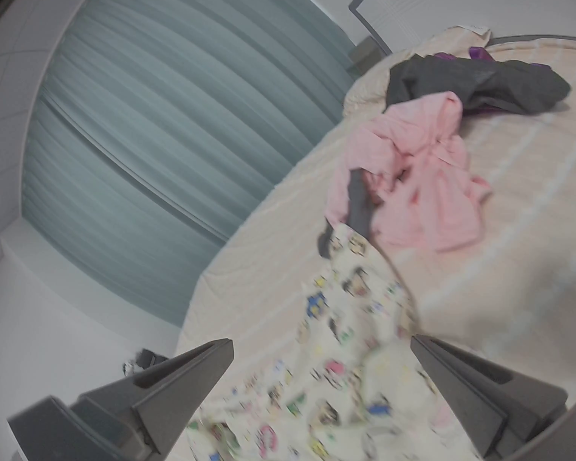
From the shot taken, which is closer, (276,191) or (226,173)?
(276,191)

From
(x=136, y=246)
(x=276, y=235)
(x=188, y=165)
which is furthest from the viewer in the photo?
(x=136, y=246)

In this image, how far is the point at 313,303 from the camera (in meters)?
0.313

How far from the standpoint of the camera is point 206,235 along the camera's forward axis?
5.312 feet

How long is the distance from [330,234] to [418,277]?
7.42 inches

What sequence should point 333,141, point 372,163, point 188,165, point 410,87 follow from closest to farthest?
point 372,163 → point 410,87 → point 333,141 → point 188,165

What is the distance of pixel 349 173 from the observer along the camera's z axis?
0.328 metres

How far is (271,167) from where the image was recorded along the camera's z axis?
138.6 cm

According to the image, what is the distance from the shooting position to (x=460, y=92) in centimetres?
19.7

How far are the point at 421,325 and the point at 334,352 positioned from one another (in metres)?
0.119

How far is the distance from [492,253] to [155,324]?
2.913 metres

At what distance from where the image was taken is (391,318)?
175 millimetres

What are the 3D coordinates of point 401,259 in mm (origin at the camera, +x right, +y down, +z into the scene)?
(149, 37, 228)

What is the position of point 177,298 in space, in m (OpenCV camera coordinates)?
(-1.245, 0.720, 1.972)

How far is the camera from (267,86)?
112.2cm

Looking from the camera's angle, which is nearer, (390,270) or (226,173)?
(390,270)

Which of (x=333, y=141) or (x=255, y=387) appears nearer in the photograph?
(x=255, y=387)

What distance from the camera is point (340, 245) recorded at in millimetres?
304

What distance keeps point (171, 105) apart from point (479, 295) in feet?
5.522

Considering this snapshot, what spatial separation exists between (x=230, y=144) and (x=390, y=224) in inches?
51.94

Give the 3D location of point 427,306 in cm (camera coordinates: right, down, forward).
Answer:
(14.7, 8.1, 16.6)

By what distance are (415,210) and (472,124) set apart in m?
0.243

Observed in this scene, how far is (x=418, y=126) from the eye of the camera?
0.843ft
